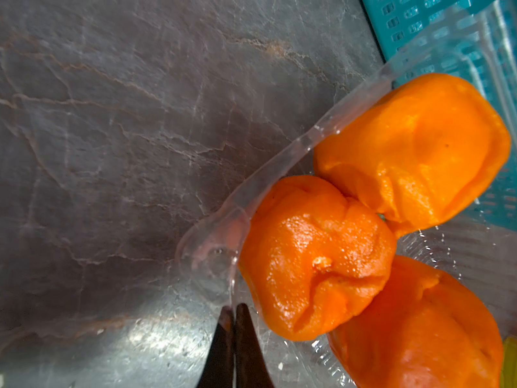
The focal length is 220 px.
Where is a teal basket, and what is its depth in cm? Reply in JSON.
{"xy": [398, 18], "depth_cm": 16.9}
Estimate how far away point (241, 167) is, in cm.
13.8
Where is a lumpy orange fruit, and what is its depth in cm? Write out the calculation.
Position in the image: (420, 154)
Opposite edges: (377, 103), (457, 213)
Size in the image = sqrt((457 - 377)^2 + (213 - 103)^2) = 136 px
Actual size ≈ 6.0 cm
Depth = focal length * actual size / size in the image = 220 * 6.0 / 136 = 9.7 cm
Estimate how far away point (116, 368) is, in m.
0.108
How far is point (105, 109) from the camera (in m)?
0.104
